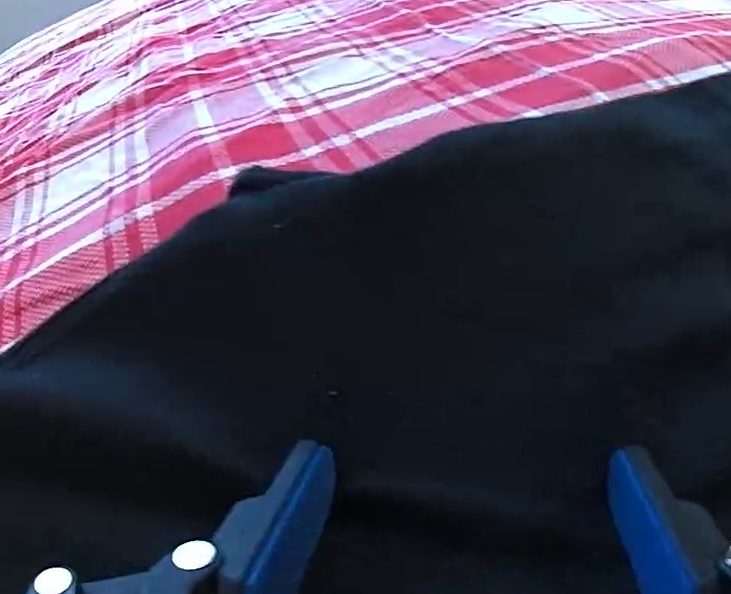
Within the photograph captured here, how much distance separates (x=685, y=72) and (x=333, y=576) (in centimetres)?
29.0

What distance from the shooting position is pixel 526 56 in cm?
26.3

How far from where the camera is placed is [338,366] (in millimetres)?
132

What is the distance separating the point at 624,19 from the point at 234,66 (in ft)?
0.91

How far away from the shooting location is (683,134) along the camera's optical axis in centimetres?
16.9

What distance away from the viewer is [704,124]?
17.2 cm

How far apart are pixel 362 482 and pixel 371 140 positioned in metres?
0.16

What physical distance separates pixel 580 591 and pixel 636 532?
0.84 inches

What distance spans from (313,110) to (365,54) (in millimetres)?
78

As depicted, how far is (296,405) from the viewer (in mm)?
126

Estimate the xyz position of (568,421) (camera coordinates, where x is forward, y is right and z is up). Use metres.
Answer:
(0.114, 0.047, -0.030)

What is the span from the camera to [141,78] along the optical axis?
1.192 feet

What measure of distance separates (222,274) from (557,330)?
0.316 ft

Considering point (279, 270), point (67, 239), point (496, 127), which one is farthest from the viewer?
point (67, 239)

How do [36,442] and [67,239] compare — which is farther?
[67,239]

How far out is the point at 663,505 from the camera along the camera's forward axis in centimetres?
7.6

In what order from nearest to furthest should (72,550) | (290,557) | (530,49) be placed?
1. (290,557)
2. (72,550)
3. (530,49)

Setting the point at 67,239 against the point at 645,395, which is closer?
the point at 645,395

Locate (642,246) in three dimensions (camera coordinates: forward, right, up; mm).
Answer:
(141, 83, 16)

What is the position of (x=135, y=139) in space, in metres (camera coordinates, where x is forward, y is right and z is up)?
(0.276, -0.137, 0.091)

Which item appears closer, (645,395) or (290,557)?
(290,557)

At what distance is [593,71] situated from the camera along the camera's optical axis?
0.24 meters

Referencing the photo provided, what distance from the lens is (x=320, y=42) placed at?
336 mm
